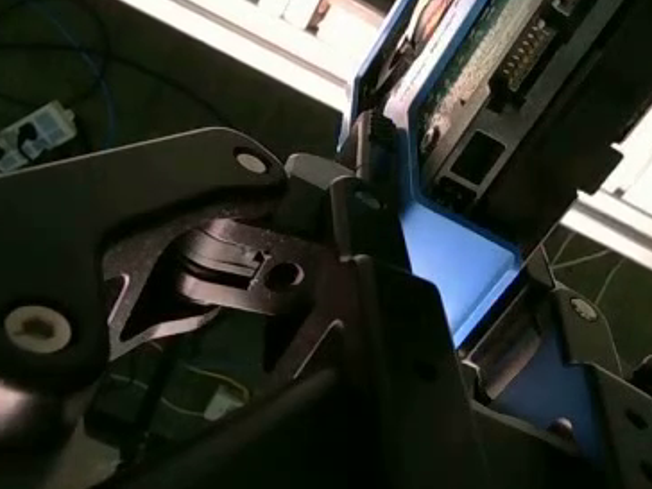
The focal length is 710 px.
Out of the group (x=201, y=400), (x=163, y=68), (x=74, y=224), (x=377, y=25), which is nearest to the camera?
(x=74, y=224)

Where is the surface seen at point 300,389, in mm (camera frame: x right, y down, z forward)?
(-3, 17, 83)

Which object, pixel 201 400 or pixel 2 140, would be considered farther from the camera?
pixel 201 400

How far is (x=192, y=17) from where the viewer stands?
445mm

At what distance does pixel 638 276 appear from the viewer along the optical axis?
1.52 meters

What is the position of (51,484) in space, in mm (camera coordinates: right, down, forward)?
(-26, 23, 69)

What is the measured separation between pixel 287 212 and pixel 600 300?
62.03 inches

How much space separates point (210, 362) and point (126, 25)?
74.5 cm

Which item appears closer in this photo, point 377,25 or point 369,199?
point 369,199

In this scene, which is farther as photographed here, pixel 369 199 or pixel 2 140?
pixel 2 140

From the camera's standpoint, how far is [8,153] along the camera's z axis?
143.5cm

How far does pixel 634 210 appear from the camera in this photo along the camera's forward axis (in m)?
0.49

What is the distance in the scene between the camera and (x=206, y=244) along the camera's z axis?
0.11 m

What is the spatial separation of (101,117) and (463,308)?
136.8 cm

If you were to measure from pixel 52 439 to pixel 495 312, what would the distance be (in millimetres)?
88

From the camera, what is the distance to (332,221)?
4.31 inches

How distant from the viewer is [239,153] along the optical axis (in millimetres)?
112

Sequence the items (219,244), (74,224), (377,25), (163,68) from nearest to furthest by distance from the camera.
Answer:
(74,224) < (219,244) < (377,25) < (163,68)

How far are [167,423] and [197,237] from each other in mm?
1732

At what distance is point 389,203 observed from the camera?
0.12 meters

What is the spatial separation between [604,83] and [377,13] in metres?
0.31

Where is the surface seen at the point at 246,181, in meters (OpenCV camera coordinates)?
(-0.012, -0.009, 0.105)

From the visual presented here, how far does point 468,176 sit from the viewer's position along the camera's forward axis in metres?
0.13
